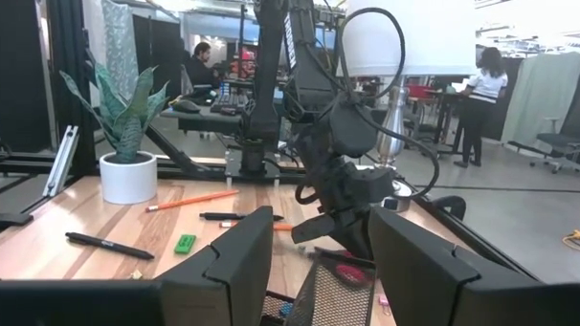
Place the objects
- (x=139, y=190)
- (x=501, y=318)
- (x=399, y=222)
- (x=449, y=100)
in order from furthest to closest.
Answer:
(x=449, y=100), (x=139, y=190), (x=399, y=222), (x=501, y=318)

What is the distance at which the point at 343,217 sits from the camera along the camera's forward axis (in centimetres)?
40.9

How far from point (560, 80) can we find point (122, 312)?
5.756m

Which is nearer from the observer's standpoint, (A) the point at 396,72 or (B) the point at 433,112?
(A) the point at 396,72

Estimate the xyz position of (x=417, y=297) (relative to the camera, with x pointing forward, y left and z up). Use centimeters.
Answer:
(7.4, -3.1, -3.2)

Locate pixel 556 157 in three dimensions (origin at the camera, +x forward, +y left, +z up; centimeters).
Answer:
(436.8, -381.1, 8.2)

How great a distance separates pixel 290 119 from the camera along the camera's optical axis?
0.449m

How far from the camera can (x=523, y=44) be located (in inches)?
169.22

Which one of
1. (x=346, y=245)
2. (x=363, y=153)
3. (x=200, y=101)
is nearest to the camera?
(x=363, y=153)

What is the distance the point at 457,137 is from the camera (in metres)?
4.370

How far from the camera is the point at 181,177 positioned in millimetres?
700

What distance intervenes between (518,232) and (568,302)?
3124 millimetres

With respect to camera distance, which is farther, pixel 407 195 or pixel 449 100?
pixel 449 100

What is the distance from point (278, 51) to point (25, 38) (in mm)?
3408

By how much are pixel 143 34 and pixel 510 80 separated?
552.9 centimetres

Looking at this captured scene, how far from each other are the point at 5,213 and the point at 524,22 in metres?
5.613

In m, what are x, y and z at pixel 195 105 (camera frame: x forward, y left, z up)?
(1.201, 0.362, 0.221)

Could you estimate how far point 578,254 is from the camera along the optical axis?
2.240 m

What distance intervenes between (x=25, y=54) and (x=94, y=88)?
3.141 m

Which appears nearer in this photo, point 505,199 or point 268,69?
point 268,69

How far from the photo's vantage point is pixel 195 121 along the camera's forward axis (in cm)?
113.9

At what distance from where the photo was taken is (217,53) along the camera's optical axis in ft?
13.011

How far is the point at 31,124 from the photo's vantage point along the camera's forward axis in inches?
116.80
